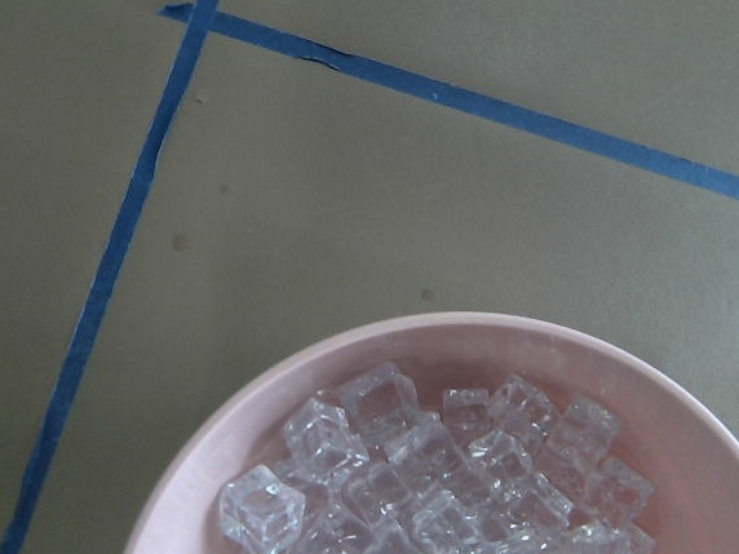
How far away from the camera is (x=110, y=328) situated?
272mm

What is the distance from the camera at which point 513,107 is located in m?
0.276

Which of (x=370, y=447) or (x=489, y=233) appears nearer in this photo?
(x=370, y=447)

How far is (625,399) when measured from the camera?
192mm

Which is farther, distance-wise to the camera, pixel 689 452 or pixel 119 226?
pixel 119 226

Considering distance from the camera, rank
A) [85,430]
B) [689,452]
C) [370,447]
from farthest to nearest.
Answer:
[85,430]
[370,447]
[689,452]

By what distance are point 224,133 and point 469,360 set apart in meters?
0.154

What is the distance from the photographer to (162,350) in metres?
0.271

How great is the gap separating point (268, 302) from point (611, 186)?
16.6 cm

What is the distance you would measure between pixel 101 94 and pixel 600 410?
0.833ft

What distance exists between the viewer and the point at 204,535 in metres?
0.213

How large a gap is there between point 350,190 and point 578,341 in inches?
5.42

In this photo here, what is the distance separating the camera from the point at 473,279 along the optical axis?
272 millimetres

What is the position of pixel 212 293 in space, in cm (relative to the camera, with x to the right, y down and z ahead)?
(-7.1, 0.8, 27.3)

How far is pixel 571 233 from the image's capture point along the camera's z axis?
0.895 ft

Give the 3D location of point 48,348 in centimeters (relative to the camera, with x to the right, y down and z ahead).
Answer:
(-14.6, 3.2, 27.2)

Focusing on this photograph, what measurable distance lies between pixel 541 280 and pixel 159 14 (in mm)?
216

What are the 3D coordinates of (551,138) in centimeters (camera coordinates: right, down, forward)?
(8.4, -6.4, 27.5)

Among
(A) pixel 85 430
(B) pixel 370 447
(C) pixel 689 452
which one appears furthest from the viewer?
(A) pixel 85 430

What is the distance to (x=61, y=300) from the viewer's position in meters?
0.273

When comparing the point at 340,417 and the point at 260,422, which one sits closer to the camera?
the point at 260,422

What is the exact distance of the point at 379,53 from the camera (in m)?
0.278
